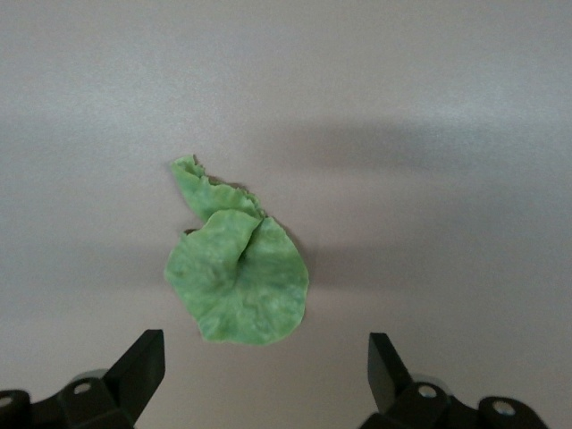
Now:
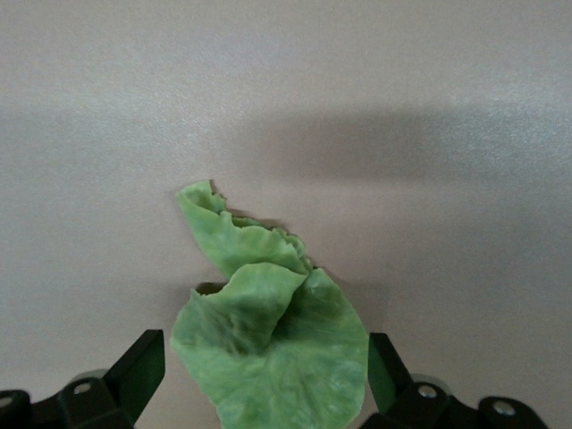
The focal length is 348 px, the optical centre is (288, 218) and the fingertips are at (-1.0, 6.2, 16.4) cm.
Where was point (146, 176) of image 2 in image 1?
[147, 152]
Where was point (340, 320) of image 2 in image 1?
[284, 253]
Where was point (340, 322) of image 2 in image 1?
[284, 254]
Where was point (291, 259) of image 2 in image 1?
[250, 210]
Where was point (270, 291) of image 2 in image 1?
[236, 229]
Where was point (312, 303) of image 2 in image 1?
[265, 241]
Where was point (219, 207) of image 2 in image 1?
[200, 174]
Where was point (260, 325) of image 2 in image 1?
[229, 255]
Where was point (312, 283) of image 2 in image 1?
[265, 227]
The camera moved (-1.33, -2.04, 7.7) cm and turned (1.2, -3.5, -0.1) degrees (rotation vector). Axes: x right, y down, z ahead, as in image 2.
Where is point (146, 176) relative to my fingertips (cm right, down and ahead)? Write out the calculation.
In image 1: (147, 152)
Lens distortion: small
With the camera's turn undone = (147, 152) rotated by (-1.2, 3.5, 0.1) degrees = (172, 161)
Shift in x = 172 - 146 = 26 px
Pixels from centre = 172 - 288 = -116 px
Depth = (focal length * move right - pixels from centre * move ahead) / shift = (348 * (-1.33) - (-116) * 7.7) / 26 = (-462.84 - (-893.2)) / 26 = 430.36 / 26 = 16.6 cm
Right of the camera = (x - centre x) * depth / focal length = (146 - 288) * 16.6 / 348 = -6.8 cm
Down from the camera = (y - centre y) * depth / focal length = (176 - 218) * 16.6 / 348 = -2.0 cm
From the fingertips = (right, down, depth) - fingertips = (-6.8, -2.0, 16.6) - (-1.0, 6.2, 16.4) = (-5.8, -8.2, 0.2) cm
Would closing now pinch that exact spot? no
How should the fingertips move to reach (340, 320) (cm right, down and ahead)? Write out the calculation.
In image 1: (284, 253)
Lens distortion: small
With the camera's turn undone = (284, 253) rotated by (-1.2, 3.5, 0.1) degrees = (305, 260)
Shift in y = 260 - 320 = -60 px
Pixels from centre = 260 - 218 = 42 px
Depth = (focal length * move down - pixels from centre * move ahead) / shift = (348 * (-2.04) - 42 * 7.7) / (-60) = (-709.92 - 323.4) / (-60) = -1033.32 / (-60) = 17.2 cm
Right of the camera = (x - centre x) * depth / focal length = (340 - 288) * 17.2 / 348 = 2.6 cm
Down from the camera = (y - centre y) * depth / focal length = (320 - 218) * 17.2 / 348 = 5.0 cm
From the fingertips = (right, down, depth) - fingertips = (2.6, 5.0, 17.2) - (-1.0, 6.2, 16.4) = (3.6, -1.2, 0.8) cm
Would closing now pinch that exact spot? maybe
